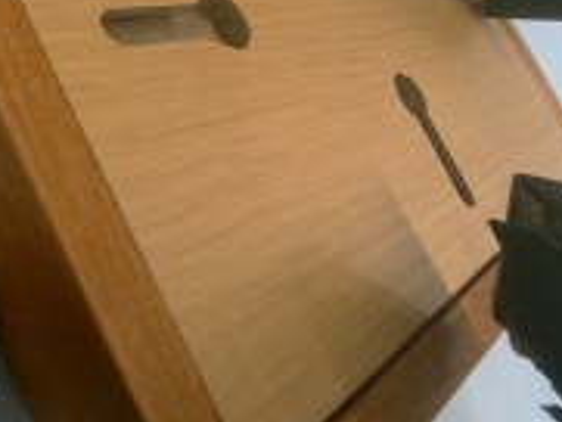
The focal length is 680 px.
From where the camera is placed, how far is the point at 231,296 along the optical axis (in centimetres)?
7.1

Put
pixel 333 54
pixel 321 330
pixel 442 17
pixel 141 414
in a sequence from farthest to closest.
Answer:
pixel 442 17 → pixel 333 54 → pixel 321 330 → pixel 141 414

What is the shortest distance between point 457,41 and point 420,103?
0.139 ft

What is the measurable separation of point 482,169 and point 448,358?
0.05m

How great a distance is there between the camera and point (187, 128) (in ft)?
0.25

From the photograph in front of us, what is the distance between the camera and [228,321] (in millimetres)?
70

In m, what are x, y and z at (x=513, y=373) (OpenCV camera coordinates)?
(0.056, 0.040, 0.177)

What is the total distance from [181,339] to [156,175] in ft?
0.06

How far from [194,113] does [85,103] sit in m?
0.01

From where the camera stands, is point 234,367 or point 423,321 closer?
point 234,367

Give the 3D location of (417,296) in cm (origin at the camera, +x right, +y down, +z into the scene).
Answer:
(1.8, 1.1, 9.5)

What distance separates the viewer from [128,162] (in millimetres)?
67

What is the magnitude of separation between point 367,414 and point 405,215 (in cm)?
3.3

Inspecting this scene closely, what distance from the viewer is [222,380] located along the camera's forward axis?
0.217 feet

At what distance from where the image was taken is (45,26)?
64 mm

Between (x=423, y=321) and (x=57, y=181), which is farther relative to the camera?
(x=423, y=321)

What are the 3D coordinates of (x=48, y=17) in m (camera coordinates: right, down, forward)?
(-0.024, -0.020, 0.065)

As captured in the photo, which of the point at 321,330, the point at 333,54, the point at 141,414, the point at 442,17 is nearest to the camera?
the point at 141,414

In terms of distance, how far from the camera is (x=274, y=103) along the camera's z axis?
0.292ft

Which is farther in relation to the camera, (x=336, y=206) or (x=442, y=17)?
(x=442, y=17)

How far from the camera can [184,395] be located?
0.204 feet

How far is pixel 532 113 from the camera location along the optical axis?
0.571 feet

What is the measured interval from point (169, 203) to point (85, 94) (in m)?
0.01
